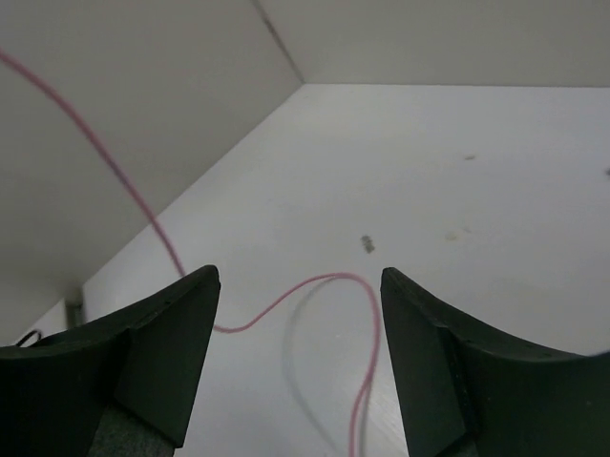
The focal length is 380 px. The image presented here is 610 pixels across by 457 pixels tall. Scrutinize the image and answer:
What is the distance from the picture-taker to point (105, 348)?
7.0 centimetres

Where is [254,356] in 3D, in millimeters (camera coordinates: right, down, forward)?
(-57, 145, 427)

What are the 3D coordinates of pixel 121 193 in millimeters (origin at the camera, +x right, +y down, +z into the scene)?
(-389, -75, 798)

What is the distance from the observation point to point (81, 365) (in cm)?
6.3

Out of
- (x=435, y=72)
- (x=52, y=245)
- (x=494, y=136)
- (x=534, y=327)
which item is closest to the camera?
(x=534, y=327)

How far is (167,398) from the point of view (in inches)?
3.85

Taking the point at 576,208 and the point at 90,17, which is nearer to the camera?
the point at 576,208

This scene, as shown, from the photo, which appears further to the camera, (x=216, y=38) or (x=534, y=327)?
(x=216, y=38)

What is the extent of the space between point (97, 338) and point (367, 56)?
72.0 cm

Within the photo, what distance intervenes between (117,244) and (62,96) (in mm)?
311

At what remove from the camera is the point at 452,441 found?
7.2 centimetres

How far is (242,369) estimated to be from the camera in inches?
16.63

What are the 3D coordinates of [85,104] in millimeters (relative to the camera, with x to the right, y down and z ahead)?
(-421, -238, 718)

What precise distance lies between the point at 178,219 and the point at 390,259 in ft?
1.691

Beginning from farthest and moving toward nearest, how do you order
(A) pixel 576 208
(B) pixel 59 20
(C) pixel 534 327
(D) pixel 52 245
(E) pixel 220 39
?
(E) pixel 220 39 → (D) pixel 52 245 → (B) pixel 59 20 → (A) pixel 576 208 → (C) pixel 534 327

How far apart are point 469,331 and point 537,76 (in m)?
0.522

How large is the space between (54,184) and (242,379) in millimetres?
579

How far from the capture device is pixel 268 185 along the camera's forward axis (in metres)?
0.680

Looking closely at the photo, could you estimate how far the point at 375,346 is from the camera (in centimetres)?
35.7

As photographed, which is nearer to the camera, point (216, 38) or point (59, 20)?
point (59, 20)

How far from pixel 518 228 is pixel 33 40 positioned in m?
0.808

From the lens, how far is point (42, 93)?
679 millimetres

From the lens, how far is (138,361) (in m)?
0.082
